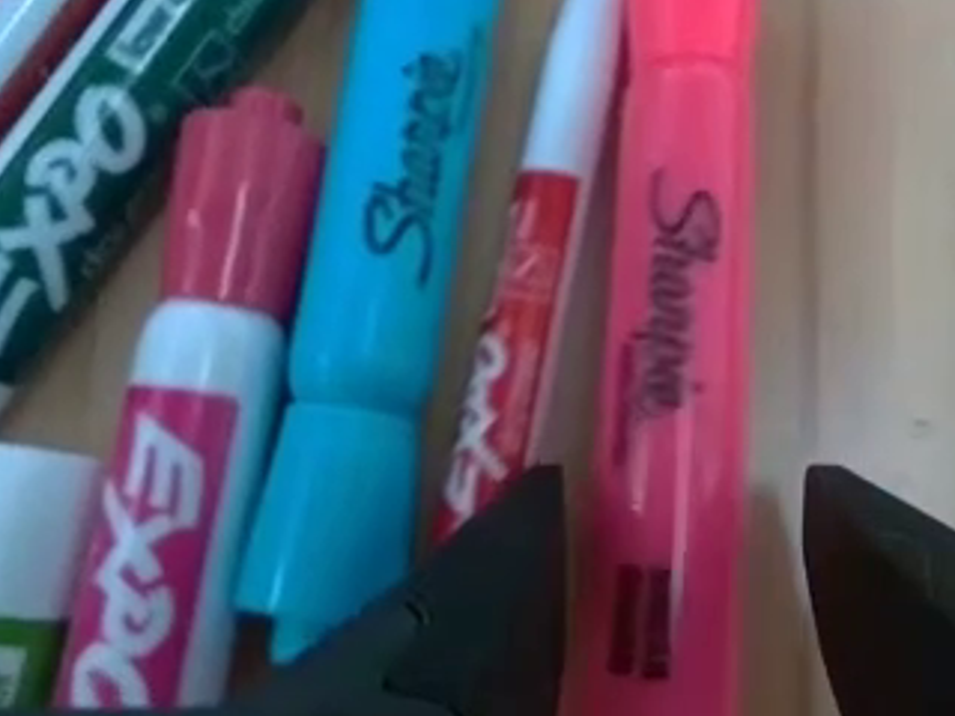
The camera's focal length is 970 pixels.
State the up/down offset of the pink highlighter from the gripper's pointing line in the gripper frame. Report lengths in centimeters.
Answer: Up by 1.2cm.
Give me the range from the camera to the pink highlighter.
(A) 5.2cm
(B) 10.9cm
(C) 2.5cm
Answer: B
